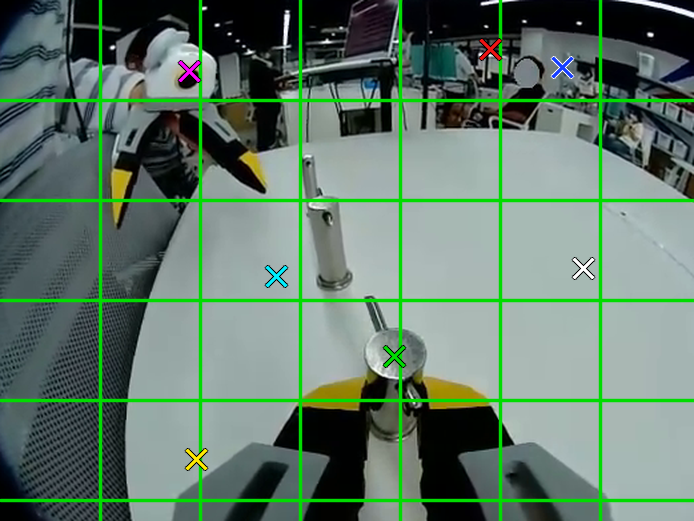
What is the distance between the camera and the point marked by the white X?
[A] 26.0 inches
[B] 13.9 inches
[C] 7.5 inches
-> [C] 7.5 inches
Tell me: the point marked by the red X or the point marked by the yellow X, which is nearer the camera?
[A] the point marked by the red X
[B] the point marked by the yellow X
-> [B] the point marked by the yellow X
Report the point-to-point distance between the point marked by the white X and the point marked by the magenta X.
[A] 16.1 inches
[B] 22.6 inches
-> [A] 16.1 inches
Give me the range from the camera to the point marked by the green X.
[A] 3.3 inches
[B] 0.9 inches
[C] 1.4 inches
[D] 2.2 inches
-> [A] 3.3 inches
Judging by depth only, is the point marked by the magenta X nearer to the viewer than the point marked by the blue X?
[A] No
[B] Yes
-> [B] Yes
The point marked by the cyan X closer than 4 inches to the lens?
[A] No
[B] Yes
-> [A] No
